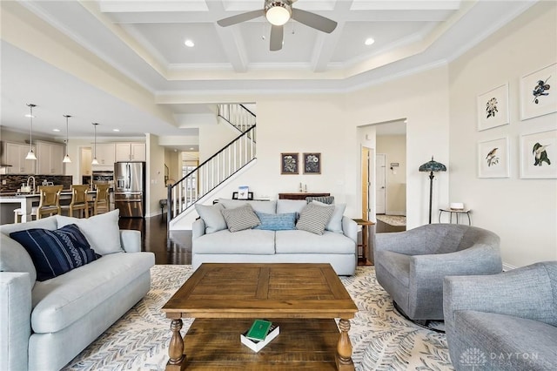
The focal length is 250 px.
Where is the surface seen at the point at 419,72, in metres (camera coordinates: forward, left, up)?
(4.52, -2.57, 2.06)

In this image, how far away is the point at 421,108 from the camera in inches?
177

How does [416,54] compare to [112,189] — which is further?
[112,189]

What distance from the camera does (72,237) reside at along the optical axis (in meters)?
2.19

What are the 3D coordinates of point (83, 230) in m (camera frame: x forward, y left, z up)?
(2.44, 1.92, -0.44)

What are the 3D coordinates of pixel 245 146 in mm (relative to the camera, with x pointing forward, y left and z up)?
(6719, 886, 1052)

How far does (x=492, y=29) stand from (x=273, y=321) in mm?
4488

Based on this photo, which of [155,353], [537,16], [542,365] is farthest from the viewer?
[537,16]

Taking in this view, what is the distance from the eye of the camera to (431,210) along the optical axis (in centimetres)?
425

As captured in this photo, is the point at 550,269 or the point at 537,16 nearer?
the point at 550,269

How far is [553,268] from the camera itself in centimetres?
146

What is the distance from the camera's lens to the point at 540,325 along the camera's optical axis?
134cm

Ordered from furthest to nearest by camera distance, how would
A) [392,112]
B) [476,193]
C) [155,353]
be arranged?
[392,112]
[476,193]
[155,353]

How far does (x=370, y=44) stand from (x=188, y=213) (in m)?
5.21

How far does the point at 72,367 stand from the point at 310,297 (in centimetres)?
164

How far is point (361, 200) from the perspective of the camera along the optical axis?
5910mm

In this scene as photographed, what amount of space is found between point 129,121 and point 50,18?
351cm

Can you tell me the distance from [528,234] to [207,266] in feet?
11.9

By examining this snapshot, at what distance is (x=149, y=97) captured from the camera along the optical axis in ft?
18.1

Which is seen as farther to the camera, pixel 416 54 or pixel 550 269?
pixel 416 54

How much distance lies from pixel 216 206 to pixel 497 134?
4001 mm

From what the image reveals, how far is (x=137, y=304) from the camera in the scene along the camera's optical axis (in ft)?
8.08

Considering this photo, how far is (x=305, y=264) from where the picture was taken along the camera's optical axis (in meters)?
2.30
